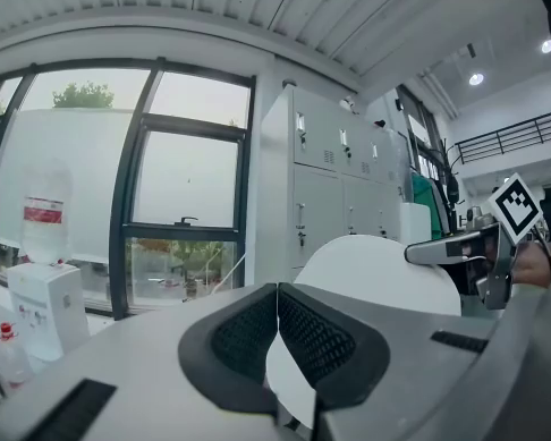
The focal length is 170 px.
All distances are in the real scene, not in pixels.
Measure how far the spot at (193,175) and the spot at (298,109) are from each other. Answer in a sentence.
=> The spot at (193,175) and the spot at (298,109) sit about 95.0 centimeters from each other.
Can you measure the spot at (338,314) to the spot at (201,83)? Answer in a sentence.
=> From the spot at (338,314) to the spot at (201,83) it is 201.2 centimeters.
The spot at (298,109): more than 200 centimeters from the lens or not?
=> no
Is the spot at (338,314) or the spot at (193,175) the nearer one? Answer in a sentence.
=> Between the spot at (338,314) and the spot at (193,175), the one closer to the camera is the spot at (338,314).
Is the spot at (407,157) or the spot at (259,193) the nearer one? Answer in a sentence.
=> Between the spot at (407,157) and the spot at (259,193), the one that comes first in depth is the spot at (259,193).
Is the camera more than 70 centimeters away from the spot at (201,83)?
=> yes
